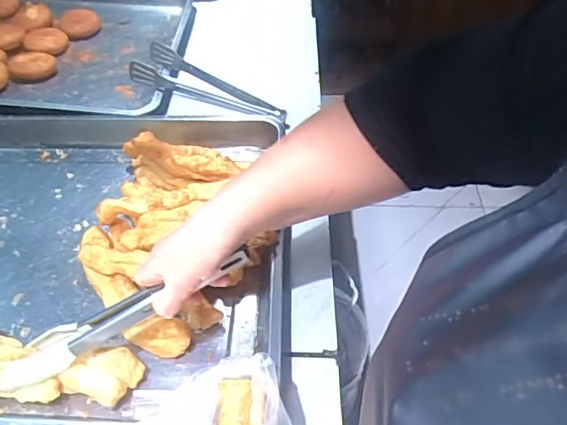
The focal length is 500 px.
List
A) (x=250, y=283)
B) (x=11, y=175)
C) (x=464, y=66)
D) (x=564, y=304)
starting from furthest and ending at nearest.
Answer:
(x=11, y=175) > (x=250, y=283) > (x=464, y=66) > (x=564, y=304)

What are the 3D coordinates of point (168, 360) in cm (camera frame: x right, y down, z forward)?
(-13.3, 17.2, 57.0)

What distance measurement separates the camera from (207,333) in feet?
1.941

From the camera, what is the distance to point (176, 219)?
64.9 centimetres

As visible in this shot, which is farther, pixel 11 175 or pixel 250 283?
pixel 11 175

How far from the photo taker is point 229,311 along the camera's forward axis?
61.1cm

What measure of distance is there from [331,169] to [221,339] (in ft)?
0.922

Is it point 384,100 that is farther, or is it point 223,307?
point 223,307

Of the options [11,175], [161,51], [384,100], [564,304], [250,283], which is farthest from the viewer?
[161,51]

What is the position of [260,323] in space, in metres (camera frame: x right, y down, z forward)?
(-0.028, 0.135, 0.601)

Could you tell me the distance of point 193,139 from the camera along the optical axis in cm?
81.0

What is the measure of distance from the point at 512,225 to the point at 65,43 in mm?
1057

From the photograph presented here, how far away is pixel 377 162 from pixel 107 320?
0.328m

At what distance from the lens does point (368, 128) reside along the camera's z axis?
1.288 ft

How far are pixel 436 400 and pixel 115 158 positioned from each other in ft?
2.359

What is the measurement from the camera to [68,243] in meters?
0.692

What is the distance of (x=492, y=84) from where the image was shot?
1.006 ft

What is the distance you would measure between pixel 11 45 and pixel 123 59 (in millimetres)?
229

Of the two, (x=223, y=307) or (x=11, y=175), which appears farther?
(x=11, y=175)

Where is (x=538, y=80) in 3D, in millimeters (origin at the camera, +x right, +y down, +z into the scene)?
(133, -69, 270)

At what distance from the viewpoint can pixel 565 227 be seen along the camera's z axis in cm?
18.8

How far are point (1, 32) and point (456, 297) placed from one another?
3.635 ft

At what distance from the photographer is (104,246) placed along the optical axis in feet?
2.057
